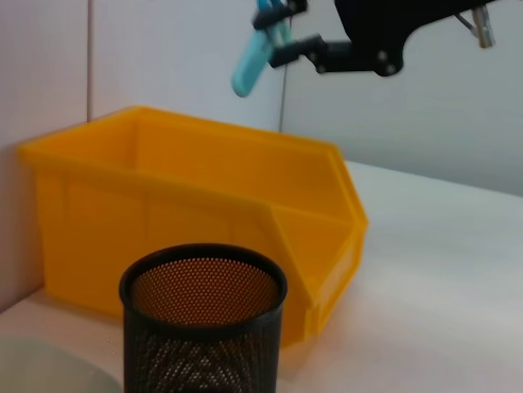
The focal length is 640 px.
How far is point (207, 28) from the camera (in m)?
0.658
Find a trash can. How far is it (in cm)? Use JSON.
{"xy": [159, 201], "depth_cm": 41.6}
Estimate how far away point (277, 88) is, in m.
0.885
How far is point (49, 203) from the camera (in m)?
0.447
